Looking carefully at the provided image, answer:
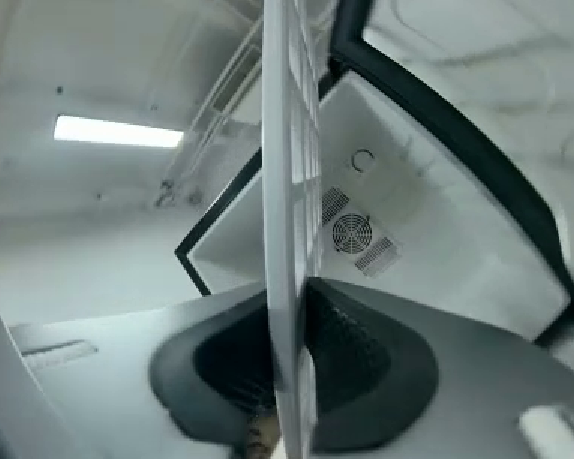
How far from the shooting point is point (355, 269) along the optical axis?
0.47 meters

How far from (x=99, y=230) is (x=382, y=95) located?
125.66 inches

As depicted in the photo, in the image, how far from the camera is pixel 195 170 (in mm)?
3174

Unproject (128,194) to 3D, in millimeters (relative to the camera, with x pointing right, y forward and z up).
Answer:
(-2038, 2603, 358)

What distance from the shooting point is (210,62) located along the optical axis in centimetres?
208.1

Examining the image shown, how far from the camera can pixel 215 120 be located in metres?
2.60

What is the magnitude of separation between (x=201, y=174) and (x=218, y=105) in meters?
1.47

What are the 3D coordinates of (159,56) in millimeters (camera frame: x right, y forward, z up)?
(-1318, 1664, 1614)

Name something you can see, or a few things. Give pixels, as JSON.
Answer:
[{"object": "shelf", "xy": [285, 170]}]

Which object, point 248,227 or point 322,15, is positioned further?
point 322,15

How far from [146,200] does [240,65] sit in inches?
86.36

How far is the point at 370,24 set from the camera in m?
0.14

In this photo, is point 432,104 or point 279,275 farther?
point 432,104

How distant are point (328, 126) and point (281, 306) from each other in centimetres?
28.0

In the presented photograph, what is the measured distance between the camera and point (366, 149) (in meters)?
0.42

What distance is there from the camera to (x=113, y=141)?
62.01 inches

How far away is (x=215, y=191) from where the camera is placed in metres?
3.50

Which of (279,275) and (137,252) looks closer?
(279,275)
